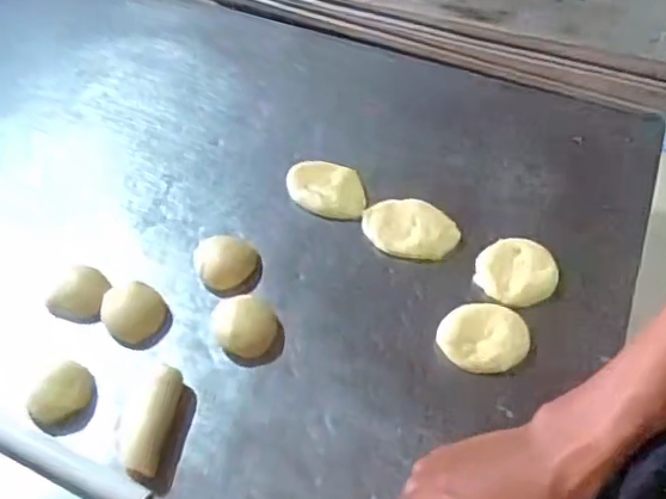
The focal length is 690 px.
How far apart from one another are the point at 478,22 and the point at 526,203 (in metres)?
0.268

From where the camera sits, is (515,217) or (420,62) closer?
(515,217)

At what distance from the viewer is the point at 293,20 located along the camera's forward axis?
2.920ft

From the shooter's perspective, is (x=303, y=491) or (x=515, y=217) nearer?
(x=303, y=491)

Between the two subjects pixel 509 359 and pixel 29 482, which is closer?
pixel 29 482

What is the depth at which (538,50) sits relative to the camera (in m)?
0.792

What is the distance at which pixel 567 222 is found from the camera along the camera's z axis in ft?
2.305

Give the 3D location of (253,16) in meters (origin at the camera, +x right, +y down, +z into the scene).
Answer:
(-0.103, -0.301, 0.887)

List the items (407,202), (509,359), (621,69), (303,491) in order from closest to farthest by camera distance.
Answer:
(303,491) < (509,359) < (407,202) < (621,69)

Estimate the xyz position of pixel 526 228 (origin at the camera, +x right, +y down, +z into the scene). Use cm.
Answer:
(20.0, -2.2, 70.8)

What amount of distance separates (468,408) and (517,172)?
285 millimetres

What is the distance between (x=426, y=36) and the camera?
0.836 m

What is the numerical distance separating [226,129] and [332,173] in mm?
147

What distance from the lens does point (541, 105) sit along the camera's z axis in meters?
0.802

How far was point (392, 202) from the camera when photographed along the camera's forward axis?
27.25 inches

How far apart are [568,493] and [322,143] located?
47.2cm

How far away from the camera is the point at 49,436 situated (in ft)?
1.826

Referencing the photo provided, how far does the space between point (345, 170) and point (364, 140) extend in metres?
0.067

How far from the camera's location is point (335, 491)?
528 mm

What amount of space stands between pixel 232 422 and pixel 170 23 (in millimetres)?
549

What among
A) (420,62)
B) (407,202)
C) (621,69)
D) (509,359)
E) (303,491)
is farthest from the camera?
(420,62)

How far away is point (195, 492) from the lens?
534mm

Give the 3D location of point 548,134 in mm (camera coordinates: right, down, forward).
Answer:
(243, -130, 774)
